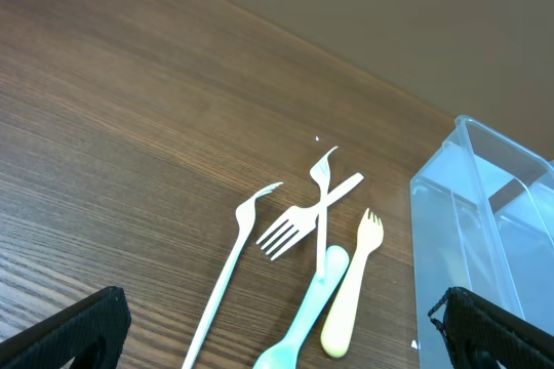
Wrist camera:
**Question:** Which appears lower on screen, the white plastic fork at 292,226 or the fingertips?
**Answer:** the fingertips

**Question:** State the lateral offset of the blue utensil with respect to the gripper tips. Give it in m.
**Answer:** 0.028 m right

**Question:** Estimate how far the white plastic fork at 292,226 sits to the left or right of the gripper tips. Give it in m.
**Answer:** 0.005 m right

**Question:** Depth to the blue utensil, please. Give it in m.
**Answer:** 0.257 m

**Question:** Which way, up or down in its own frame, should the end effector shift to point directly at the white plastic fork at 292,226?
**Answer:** down

